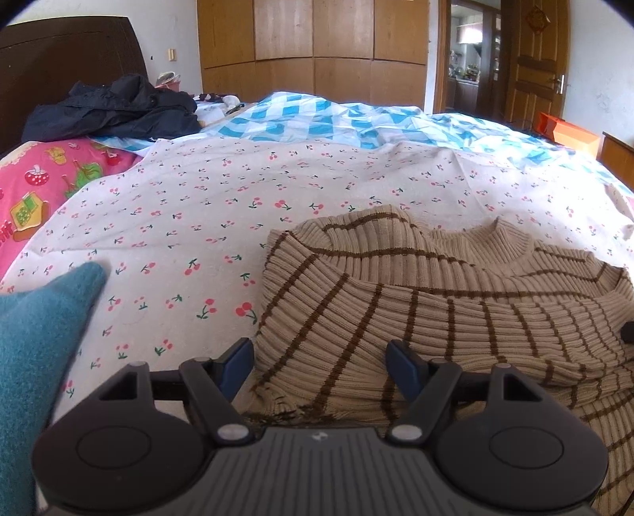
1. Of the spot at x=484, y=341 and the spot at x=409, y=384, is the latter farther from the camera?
No
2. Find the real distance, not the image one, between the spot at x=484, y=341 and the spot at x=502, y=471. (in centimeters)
13.1
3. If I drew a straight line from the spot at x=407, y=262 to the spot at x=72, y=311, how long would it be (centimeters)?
25.5
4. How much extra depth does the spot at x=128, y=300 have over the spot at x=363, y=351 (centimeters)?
4.2
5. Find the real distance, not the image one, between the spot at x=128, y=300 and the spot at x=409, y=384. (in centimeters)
20.8
